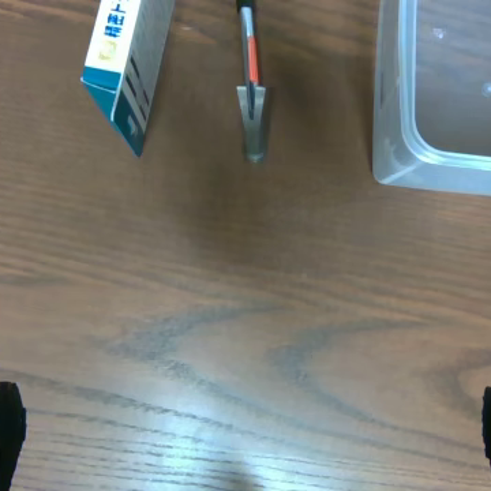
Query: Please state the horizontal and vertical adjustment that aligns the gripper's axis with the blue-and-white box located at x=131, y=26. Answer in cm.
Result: left: 7.3 centimetres, up: 7.4 centimetres
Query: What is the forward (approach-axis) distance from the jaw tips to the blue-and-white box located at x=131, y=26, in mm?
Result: 196 millimetres
